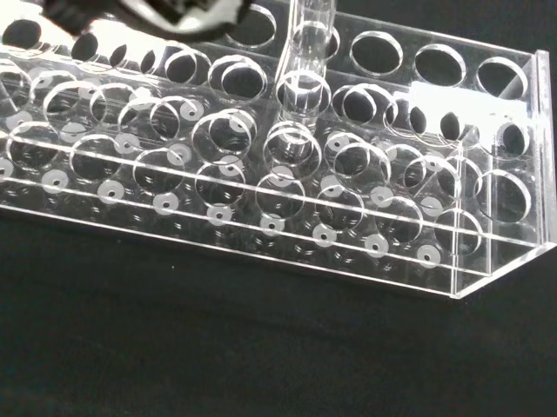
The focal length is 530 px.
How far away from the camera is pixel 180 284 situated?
225mm

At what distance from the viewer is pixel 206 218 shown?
0.235m

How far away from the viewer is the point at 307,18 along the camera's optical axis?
0.195 metres

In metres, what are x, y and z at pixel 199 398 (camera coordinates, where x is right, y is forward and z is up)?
(-0.032, 0.209, -0.074)

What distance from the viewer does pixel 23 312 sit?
0.699ft

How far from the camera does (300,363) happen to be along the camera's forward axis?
0.719 feet

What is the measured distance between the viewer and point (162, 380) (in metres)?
0.210

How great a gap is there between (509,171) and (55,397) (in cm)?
19.0

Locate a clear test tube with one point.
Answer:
(305, 60)

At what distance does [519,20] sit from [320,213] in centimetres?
17.7

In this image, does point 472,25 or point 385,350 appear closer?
point 385,350

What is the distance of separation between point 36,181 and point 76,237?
0.101 ft

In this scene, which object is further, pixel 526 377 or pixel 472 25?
pixel 472 25

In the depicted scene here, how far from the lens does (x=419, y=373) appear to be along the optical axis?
22.4 cm

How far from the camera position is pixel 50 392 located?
8.00 inches

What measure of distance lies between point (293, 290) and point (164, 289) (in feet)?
0.181

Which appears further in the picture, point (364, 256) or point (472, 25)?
point (472, 25)

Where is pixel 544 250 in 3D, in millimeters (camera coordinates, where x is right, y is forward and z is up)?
(87, 179, -14)

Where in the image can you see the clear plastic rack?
(261, 217)
